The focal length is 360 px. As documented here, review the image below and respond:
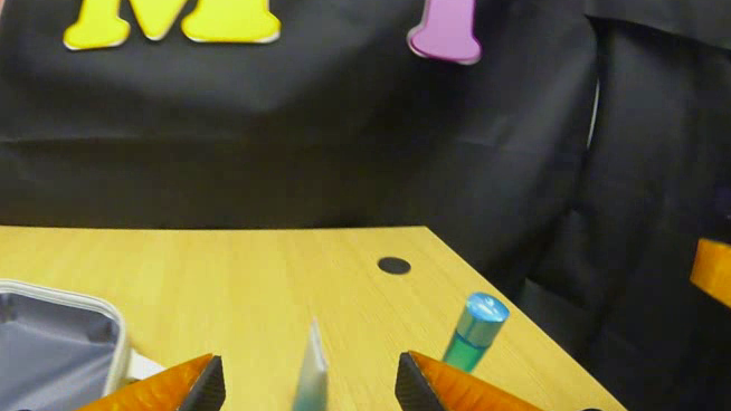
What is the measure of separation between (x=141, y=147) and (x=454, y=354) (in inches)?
19.97

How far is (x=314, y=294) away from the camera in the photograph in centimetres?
43.6

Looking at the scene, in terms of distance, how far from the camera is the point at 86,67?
365 millimetres

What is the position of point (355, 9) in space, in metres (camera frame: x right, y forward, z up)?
(-0.005, 0.477, 0.348)

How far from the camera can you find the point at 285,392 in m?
0.28

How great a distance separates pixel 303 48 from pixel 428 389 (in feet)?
1.69

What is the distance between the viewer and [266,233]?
56.6cm

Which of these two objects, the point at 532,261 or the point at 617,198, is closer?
the point at 617,198

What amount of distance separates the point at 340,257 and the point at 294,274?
0.09m

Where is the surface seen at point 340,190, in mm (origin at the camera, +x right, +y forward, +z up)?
(-42, 599, 29)

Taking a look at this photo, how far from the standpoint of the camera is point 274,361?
31.2cm

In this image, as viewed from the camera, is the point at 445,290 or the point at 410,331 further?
the point at 445,290

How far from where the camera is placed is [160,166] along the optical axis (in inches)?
18.61

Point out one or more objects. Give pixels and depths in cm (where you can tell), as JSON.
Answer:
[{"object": "pale teal tube", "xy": [311, 380]}, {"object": "table", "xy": [233, 274], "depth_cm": 44.4}, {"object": "blue cap", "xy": [473, 332], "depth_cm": 23.2}]

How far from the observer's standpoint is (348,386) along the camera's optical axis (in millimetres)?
297

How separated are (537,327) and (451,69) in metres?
0.48

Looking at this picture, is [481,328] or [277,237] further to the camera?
[277,237]

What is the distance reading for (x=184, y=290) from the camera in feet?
1.27
